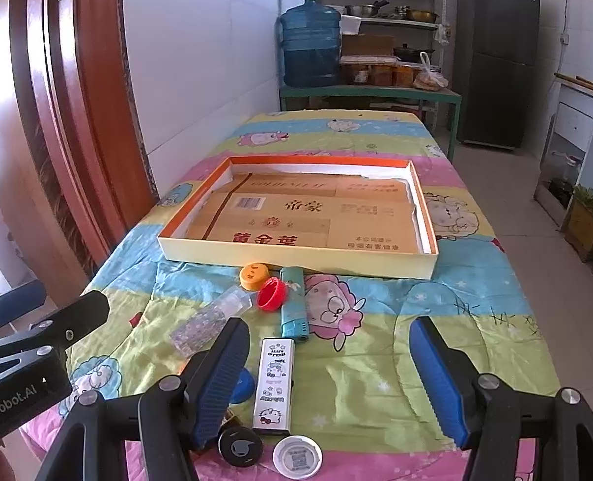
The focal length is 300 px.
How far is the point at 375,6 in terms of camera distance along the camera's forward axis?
172.5 cm

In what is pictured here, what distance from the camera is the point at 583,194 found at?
2.897 ft

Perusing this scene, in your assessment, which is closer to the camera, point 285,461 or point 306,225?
point 285,461

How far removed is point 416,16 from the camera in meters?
1.650

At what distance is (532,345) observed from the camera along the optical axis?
0.193 metres

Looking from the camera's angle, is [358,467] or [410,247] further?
[410,247]

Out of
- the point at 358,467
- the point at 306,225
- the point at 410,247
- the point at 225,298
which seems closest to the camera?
the point at 358,467

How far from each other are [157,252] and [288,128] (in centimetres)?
48.6

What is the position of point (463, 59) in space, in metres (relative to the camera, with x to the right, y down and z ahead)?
(1.179, -1.351, 1.675)

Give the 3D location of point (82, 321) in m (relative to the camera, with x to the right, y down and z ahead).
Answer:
(-0.106, 0.038, 0.117)

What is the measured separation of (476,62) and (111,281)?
233.5cm

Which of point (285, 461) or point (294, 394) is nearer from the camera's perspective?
point (285, 461)

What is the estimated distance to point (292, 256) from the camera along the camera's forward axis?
11.37 inches

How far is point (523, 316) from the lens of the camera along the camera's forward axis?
219 millimetres

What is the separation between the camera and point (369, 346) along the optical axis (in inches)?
8.89

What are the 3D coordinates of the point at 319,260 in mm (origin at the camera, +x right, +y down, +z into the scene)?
(21, 19, 286)

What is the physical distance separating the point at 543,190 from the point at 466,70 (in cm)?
106.8

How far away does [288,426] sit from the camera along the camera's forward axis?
6.77 inches

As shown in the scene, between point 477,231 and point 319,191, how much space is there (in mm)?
220

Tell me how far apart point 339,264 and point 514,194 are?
5.425ft

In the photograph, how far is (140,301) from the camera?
0.284 meters

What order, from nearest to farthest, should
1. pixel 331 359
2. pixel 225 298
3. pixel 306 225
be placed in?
1. pixel 331 359
2. pixel 225 298
3. pixel 306 225

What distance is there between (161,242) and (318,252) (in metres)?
0.176
